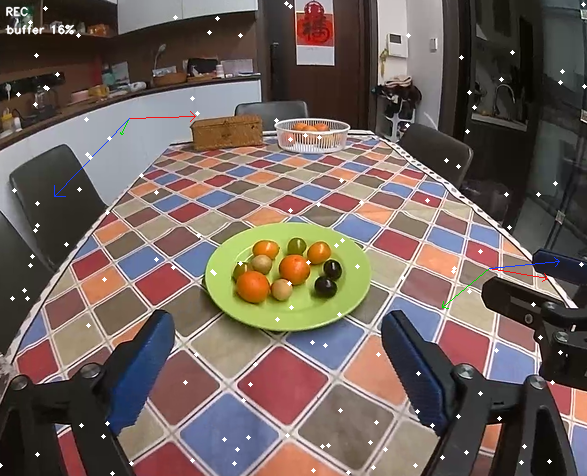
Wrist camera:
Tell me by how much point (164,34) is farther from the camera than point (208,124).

68.2 cm

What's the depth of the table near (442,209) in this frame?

55.5 cm

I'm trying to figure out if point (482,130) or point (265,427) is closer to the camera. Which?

point (265,427)

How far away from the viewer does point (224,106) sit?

177.4 cm

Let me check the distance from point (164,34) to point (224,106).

83.2 cm

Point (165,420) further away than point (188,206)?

no

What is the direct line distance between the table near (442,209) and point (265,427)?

54.1 cm

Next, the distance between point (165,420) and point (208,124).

92.3 cm

